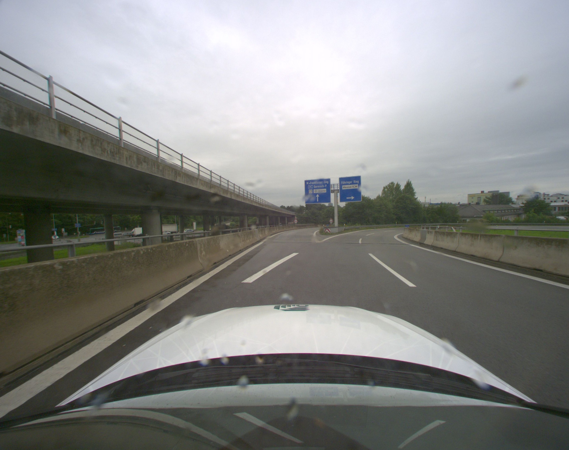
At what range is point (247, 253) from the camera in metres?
11.4

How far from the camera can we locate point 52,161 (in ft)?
23.9

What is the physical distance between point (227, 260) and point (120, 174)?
6344mm

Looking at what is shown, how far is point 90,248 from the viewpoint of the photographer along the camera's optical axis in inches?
1995

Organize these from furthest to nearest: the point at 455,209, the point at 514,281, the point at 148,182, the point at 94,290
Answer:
the point at 455,209, the point at 148,182, the point at 514,281, the point at 94,290

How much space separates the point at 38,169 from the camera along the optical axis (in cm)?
806

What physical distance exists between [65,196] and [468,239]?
60.6ft

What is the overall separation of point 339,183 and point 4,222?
123 m

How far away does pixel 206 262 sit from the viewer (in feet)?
23.9

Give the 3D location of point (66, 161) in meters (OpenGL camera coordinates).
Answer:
(-7.71, 2.14, -7.41)

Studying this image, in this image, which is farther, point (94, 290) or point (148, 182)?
point (148, 182)

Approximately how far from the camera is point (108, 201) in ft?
37.8

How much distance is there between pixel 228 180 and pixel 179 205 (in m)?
5.41

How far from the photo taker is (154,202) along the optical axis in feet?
50.3

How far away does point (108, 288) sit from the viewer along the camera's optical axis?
11.5 feet

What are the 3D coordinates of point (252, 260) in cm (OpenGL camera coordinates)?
(-154, -155, -898)

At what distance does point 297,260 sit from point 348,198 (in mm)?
30158

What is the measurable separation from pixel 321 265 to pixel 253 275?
106 inches

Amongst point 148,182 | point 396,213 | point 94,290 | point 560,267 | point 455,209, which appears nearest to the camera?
point 94,290

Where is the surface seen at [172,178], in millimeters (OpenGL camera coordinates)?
(-6115, 2362, -11211)

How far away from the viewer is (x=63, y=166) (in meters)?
8.05

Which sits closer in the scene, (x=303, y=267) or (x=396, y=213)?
(x=303, y=267)

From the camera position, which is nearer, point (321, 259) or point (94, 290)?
point (94, 290)
